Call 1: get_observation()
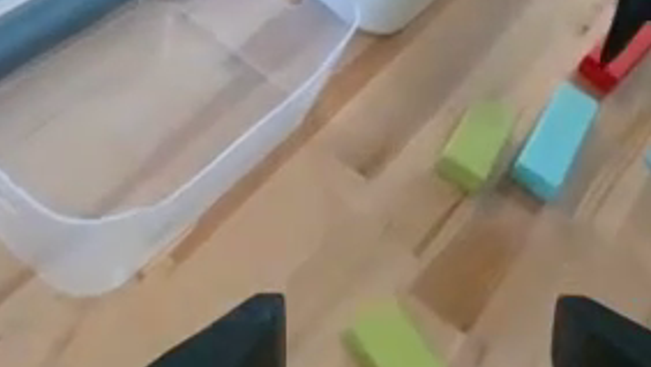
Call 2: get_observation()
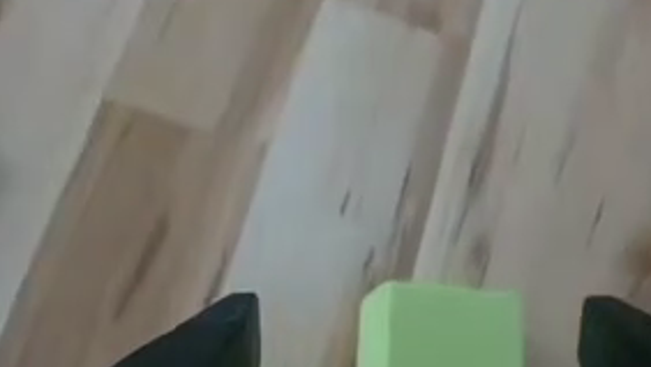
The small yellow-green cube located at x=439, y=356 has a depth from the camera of 0.15 meters.
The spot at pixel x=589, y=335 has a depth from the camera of 0.10 meters.
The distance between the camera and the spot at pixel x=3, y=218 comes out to 0.18 meters.
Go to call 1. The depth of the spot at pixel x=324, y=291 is 0.37 meters.
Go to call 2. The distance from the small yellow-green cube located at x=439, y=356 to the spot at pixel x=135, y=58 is 0.11 meters.
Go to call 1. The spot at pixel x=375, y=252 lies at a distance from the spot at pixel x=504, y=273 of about 0.07 meters.
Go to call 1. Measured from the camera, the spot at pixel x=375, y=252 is 0.39 meters away.
